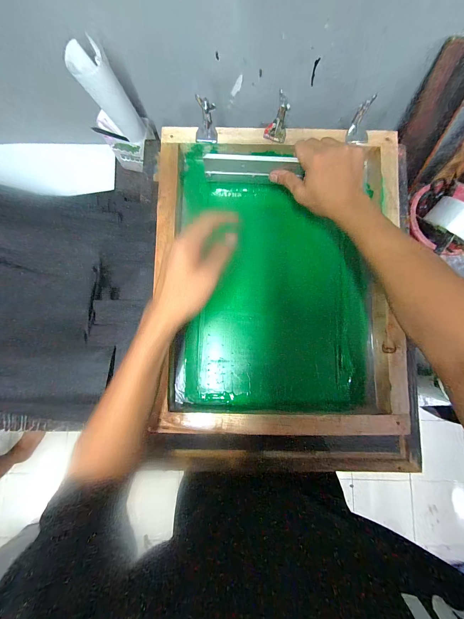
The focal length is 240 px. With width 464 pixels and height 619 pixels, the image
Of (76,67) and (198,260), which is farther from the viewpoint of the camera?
(76,67)

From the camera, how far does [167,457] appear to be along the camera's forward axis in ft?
1.239

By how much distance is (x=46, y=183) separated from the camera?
2.463 feet

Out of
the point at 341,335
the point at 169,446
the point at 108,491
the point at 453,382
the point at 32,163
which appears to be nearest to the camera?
the point at 453,382

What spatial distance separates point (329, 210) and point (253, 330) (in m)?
0.224

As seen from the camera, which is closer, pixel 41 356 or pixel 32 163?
pixel 41 356

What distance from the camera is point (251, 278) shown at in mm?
443

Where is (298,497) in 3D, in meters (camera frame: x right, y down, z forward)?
(0.103, 0.288, 0.370)

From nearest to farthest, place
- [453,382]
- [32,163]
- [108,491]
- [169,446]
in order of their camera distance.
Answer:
[453,382], [108,491], [169,446], [32,163]

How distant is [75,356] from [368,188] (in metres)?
0.786

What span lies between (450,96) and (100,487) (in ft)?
2.673

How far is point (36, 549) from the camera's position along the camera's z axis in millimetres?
224

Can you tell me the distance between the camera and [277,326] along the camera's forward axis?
1.435 ft

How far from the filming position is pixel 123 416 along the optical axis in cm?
27.6

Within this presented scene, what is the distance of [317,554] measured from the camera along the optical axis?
326mm

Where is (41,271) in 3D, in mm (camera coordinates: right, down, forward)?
(-459, -91, 580)

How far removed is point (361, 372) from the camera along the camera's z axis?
0.410m

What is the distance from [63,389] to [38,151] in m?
0.687

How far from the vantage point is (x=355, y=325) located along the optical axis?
42.0 centimetres

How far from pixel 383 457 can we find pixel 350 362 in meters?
0.164

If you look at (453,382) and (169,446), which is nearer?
(453,382)

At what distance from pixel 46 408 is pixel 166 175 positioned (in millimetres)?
627

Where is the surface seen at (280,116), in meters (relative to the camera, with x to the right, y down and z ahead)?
(0.081, -0.324, 0.405)
